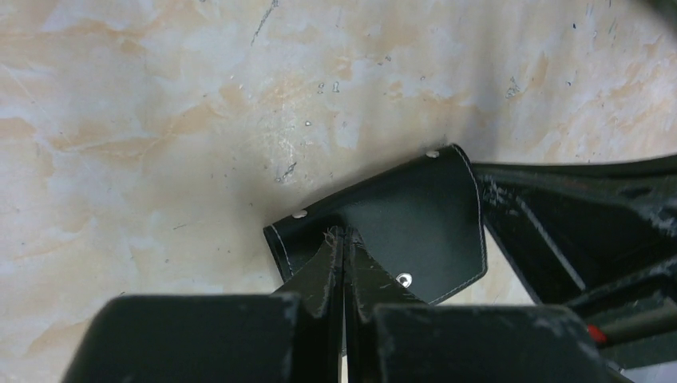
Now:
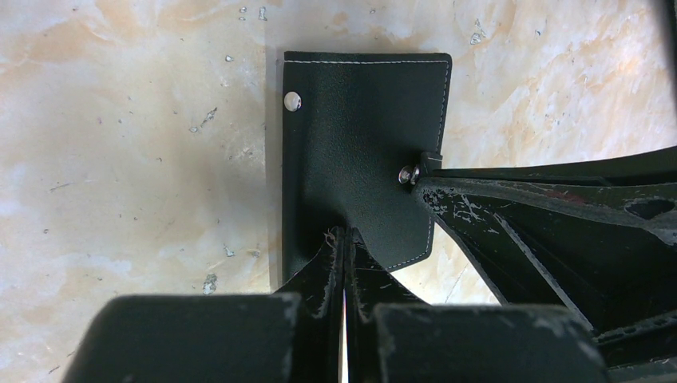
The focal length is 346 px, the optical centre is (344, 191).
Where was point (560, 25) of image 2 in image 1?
[590, 75]
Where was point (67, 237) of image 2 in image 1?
[180, 265]
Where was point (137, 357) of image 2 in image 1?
on the gripper
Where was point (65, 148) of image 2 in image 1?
[187, 197]
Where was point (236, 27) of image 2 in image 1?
[316, 99]
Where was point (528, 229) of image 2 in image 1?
moved
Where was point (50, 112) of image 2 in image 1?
[180, 171]
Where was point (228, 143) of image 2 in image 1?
[303, 189]
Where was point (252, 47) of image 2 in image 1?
[327, 113]
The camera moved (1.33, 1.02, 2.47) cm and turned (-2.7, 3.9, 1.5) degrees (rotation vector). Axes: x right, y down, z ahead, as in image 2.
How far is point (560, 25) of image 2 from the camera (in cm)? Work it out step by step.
Same point in image 1: (590, 75)
Lens distortion: small
Corrected for the turn = (590, 75) rotated by (2.7, -3.9, -1.5) degrees = (557, 56)
Disparity in y = 56 − 25 = 31 px
Pixels from centre = 56 − 191 = -135 px
Depth = (focal length × move down − pixels from centre × move ahead) ÷ disparity = (346 × 1.02 − (-135) × 2.47) ÷ 31 = (352.92 − (-333.45)) ÷ 31 = 686.37 ÷ 31 = 22.1 cm
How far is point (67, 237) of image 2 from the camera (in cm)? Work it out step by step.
Same point in image 1: (180, 265)
Lens distortion: small
Corrected for the turn = (180, 265) rotated by (2.7, -3.9, -1.5) degrees = (154, 255)
Disparity in x = 154 − 67 = 87 px
Pixels from centre = 154 − 344 = -190 px
Depth = (focal length × move right − pixels from centre × move ahead) ÷ disparity = (346 × 1.33 − (-190) × 2.47) ÷ 87 = (460.18 − (-469.3)) ÷ 87 = 929.48 ÷ 87 = 10.7 cm
